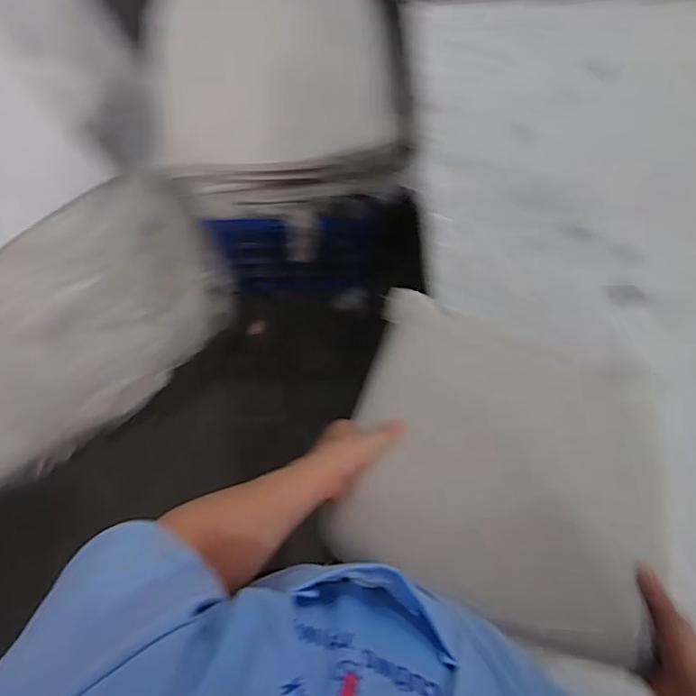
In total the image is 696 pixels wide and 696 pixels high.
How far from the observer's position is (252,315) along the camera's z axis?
60.39 inches

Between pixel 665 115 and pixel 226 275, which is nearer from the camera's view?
pixel 665 115

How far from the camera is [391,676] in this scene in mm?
249

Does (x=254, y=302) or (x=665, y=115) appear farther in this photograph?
(x=254, y=302)

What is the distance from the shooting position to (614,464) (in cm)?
75.1

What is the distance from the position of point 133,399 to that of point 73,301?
0.29m

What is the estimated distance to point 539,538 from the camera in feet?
2.27

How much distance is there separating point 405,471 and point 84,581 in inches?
18.23

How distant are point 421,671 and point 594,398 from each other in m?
0.64

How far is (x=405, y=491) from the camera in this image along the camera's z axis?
0.71m

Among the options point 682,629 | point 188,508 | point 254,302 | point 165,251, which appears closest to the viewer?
point 188,508

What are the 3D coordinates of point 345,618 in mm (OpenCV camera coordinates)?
(-1, 139, 277)

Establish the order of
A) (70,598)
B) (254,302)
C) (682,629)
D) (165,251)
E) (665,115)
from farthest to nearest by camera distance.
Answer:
1. (254,302)
2. (165,251)
3. (665,115)
4. (682,629)
5. (70,598)

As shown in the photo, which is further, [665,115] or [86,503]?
[86,503]

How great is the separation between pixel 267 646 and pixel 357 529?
46.5 centimetres

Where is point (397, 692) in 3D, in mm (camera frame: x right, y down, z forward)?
(22, 155, 242)

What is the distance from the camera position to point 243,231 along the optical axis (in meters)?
1.32

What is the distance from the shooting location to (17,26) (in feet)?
4.36

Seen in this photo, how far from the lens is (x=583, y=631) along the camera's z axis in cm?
63.0

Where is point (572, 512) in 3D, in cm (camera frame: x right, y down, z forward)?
(29.4, 21.6, 70.7)

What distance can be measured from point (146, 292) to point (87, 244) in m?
0.17

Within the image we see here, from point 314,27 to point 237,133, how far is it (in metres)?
0.28

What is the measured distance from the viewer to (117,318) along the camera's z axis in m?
1.32
